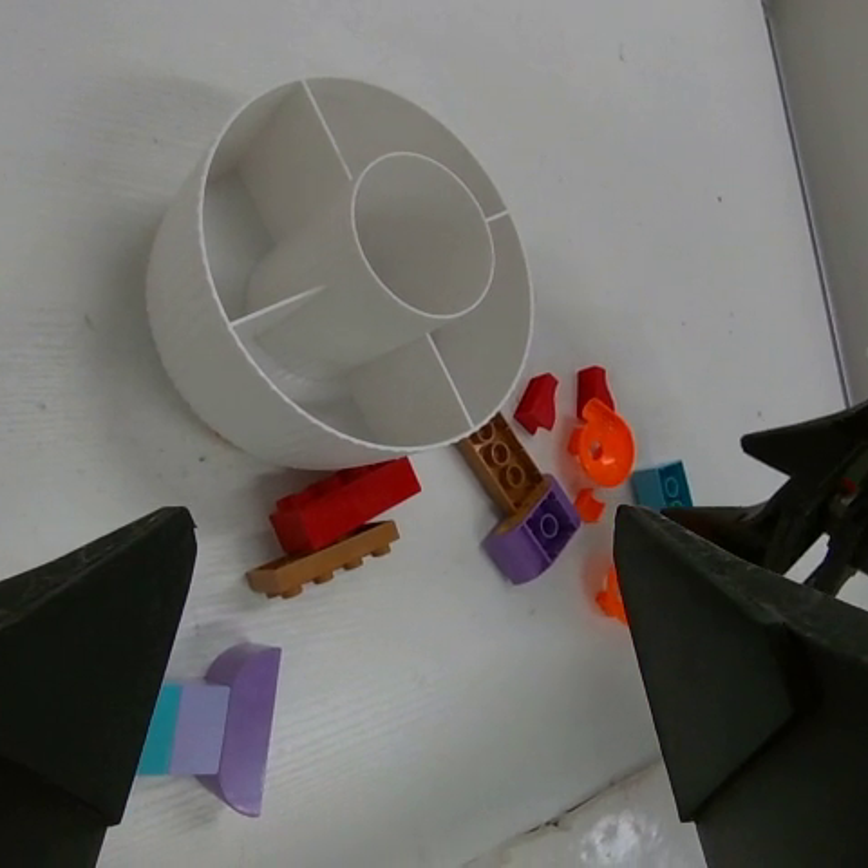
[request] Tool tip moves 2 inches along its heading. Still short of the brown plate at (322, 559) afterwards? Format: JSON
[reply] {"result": true}
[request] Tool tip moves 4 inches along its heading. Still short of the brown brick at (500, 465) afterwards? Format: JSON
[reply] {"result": true}
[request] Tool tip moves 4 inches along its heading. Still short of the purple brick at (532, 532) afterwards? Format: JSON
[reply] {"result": true}
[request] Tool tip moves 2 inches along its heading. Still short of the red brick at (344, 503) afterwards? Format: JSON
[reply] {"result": true}
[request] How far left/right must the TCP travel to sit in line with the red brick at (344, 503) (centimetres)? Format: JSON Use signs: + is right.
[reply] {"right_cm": -3.0}
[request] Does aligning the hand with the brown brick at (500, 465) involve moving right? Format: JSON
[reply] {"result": true}
